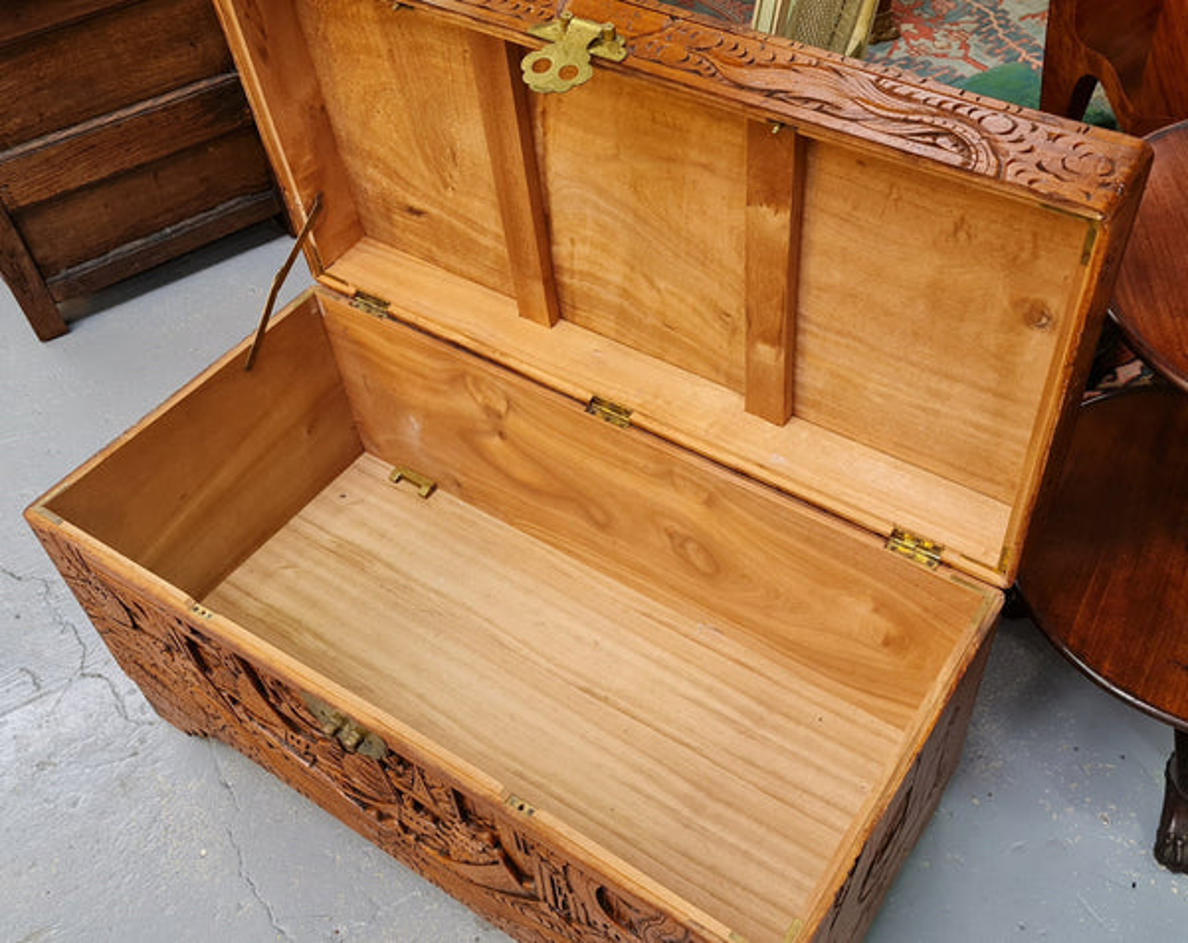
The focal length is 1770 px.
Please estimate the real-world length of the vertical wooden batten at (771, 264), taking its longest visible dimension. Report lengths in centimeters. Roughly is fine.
34cm end to end.
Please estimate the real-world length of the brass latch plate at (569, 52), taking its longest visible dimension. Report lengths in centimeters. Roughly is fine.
11cm end to end.
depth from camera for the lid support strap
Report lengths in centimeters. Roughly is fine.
I'd say 237cm.
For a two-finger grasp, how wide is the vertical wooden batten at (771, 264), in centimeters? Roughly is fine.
Maybe 6cm.
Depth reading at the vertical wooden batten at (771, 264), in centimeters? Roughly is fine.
Close to 203cm.
